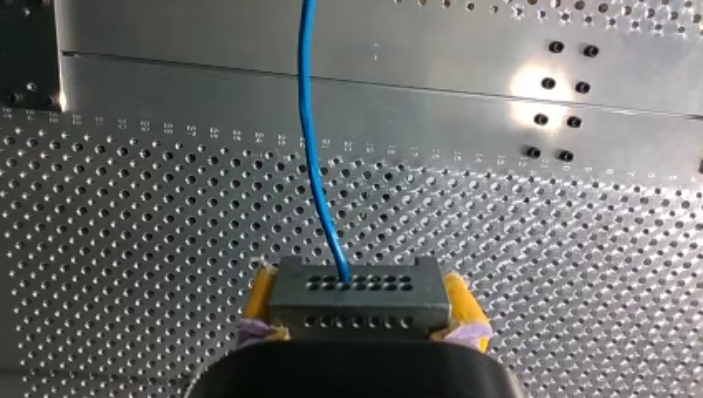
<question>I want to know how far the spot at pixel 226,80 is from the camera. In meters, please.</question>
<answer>0.430</answer>
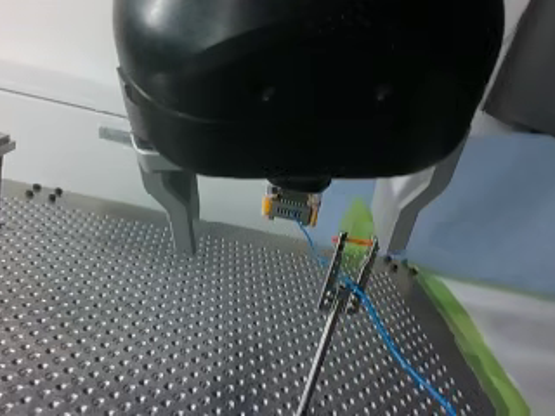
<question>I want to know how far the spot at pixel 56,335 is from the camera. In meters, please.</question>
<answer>0.443</answer>
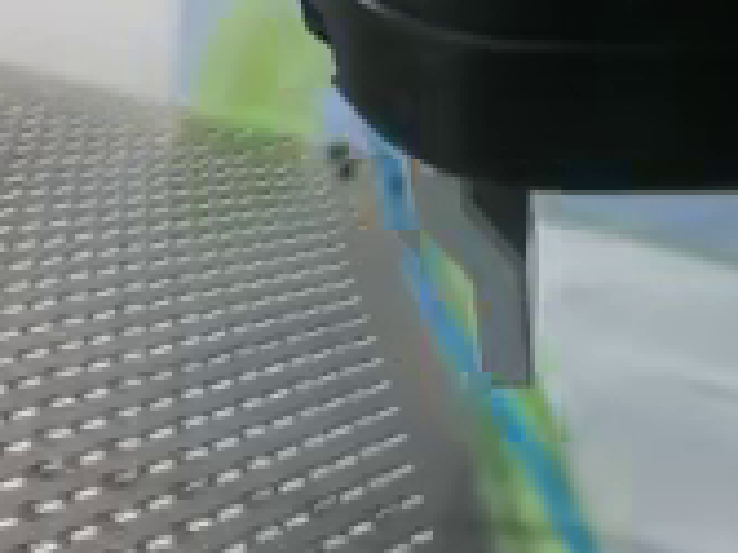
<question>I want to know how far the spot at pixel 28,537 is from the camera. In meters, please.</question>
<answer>0.375</answer>
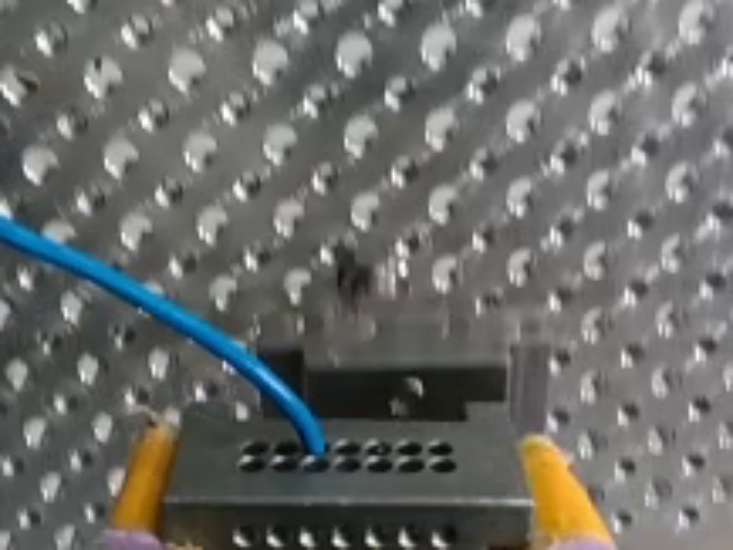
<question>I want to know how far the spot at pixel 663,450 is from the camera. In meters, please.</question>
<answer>0.302</answer>
